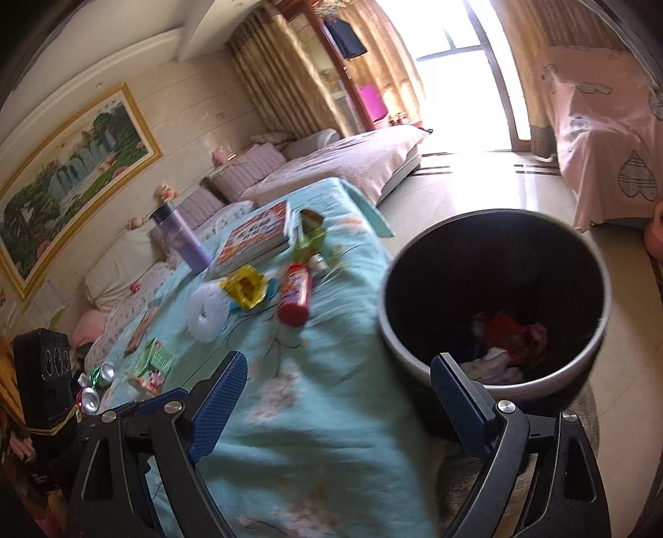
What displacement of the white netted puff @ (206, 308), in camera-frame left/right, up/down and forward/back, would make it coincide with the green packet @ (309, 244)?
Right: 12.6 cm, up: 8.0 cm and forward: 2.9 cm.

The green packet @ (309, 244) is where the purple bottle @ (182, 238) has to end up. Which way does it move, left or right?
Right.

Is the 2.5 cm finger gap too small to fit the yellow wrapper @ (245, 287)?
Yep.

